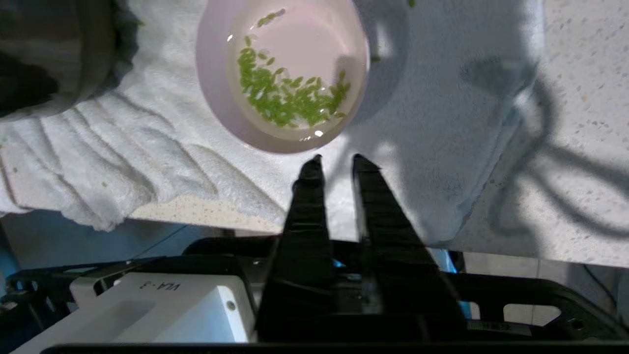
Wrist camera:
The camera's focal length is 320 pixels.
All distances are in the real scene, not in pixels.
how far apart pixel column 99, row 213 and pixel column 582, row 171 -> Just about 494 mm.
Depth ordering question: pixel column 116, row 322 in front of pixel column 582, row 171 relative to the camera? Return a boolean. -> False
How much more distant than pixel column 559, row 68 is pixel column 573, row 249? -> About 33 mm further away.
Checking: how far is pixel column 194, row 313 from my camera right now? -> Roughly 320 mm.
